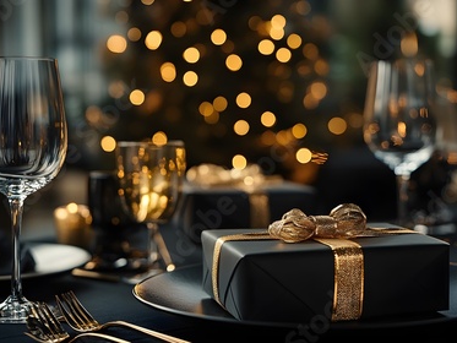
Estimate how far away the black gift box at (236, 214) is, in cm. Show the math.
Edges: (175, 214), (314, 212)
Actual size ≈ 25.5 cm
Size in pixels = sqrt((314 - 175)^2 + (214 - 212)^2) = 139 px
Focal length ≈ 830 px
Depth = focal length * actual size / size in pixels = 830 * 25.5 / 139 = 152.3 cm
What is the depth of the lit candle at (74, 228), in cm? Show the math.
Edges: (72, 202), (72, 245)
Actual size ≈ 7.4 cm
Size in pixels = 245 - 202 = 43 px
Depth = focal length * actual size / size in pixels = 830 * 7.4 / 43 = 142.8 cm
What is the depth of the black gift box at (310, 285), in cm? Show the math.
Edges: (202, 279), (449, 268)
Actual size ≈ 26.0 cm
Size in pixels = sqrt((449 - 202)^2 + (279 - 268)^2) = 247 px
Depth = focal length * actual size / size in pixels = 830 * 26.0 / 247 = 87.4 cm
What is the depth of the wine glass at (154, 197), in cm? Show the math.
Edges: (150, 142), (150, 264)
Actual size ≈ 17.7 cm
Size in pixels = 264 - 142 = 122 px
Depth = focal length * actual size / size in pixels = 830 * 17.7 / 122 = 120.4 cm
